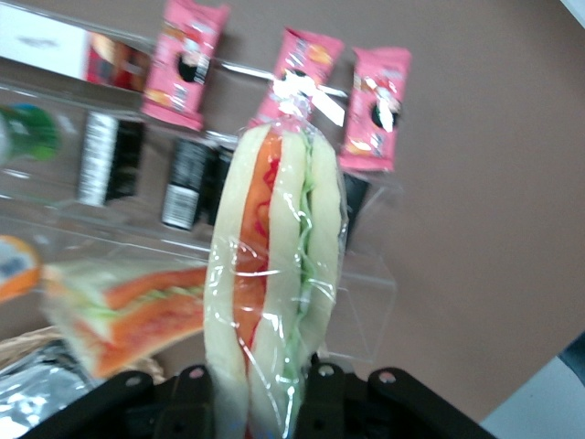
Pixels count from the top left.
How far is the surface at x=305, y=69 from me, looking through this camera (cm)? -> 33.9cm.
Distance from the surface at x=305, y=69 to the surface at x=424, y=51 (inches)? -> Somewhere around 6.2in.
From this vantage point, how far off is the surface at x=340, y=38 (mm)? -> Depth: 394mm.
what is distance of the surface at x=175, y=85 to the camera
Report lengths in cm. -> 33.9cm or so.
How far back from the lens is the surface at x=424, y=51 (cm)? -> Roughly 40.0cm from the viewpoint.
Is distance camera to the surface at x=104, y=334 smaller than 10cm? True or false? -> False.
